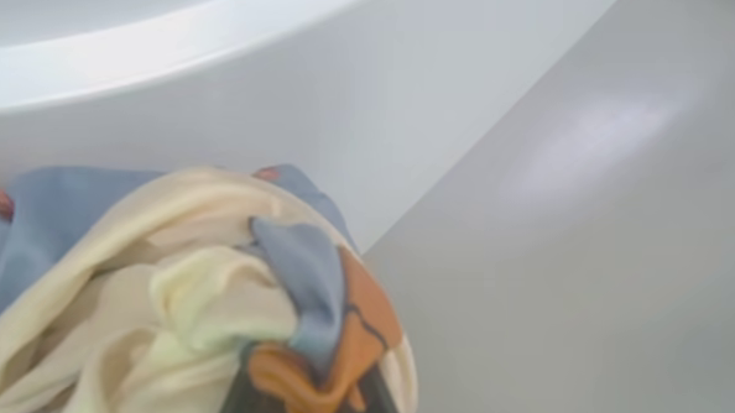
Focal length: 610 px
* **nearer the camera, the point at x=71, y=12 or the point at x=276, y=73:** point at x=71, y=12
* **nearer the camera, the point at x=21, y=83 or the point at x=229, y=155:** point at x=21, y=83
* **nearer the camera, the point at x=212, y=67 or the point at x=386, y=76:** point at x=212, y=67
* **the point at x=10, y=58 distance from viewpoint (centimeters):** 18.0
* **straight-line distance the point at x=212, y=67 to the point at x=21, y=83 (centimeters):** 6.1
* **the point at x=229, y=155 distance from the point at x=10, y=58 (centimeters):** 8.5
